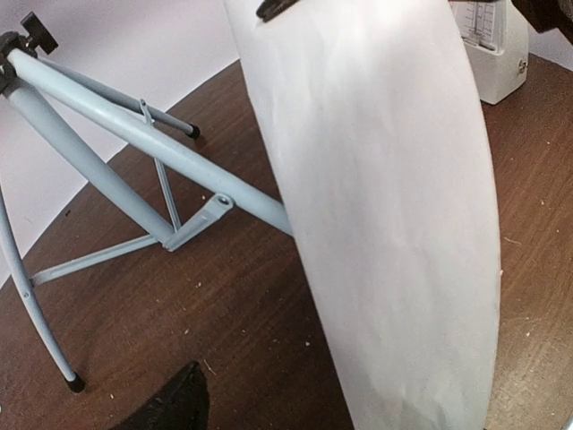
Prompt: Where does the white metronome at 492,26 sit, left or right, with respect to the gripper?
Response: right

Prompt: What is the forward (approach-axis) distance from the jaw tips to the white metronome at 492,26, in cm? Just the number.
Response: 24.3

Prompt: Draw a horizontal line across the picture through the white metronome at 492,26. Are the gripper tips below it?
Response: yes

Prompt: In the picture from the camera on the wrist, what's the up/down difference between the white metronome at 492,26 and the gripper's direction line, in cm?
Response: up: 18.9

